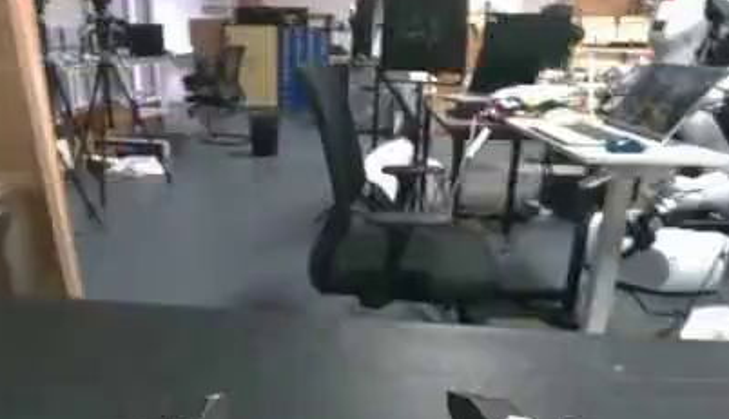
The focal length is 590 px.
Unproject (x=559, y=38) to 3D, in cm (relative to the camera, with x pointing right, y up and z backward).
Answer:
(122.6, 107.1, -399.3)

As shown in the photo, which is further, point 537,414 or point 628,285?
point 628,285

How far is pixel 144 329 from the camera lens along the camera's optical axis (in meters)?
0.574

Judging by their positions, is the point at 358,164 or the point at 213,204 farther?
the point at 213,204

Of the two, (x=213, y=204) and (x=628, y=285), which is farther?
(x=213, y=204)

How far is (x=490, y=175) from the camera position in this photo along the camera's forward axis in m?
4.674

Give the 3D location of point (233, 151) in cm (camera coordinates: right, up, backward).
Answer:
(-128.9, 55.5, -573.3)

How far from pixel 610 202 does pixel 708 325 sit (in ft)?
1.911

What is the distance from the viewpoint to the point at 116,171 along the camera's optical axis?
4653 mm

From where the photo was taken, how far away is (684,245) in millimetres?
2930

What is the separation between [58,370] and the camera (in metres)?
0.492

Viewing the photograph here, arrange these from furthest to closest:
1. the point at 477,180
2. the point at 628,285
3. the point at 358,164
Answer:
the point at 477,180
the point at 628,285
the point at 358,164

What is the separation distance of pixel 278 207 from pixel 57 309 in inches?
133.85

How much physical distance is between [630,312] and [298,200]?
2.273 m

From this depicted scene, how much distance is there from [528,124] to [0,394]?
1.890m

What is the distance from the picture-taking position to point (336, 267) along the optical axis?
164.3 centimetres

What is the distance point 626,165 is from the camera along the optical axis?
1.535 m

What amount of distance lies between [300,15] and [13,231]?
6780mm

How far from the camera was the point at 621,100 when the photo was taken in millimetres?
2030

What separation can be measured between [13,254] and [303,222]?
2509 millimetres

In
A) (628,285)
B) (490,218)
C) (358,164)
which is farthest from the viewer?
(490,218)

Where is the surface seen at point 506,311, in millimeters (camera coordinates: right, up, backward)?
(604, -440, -2574)

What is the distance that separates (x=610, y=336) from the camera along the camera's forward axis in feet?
1.971
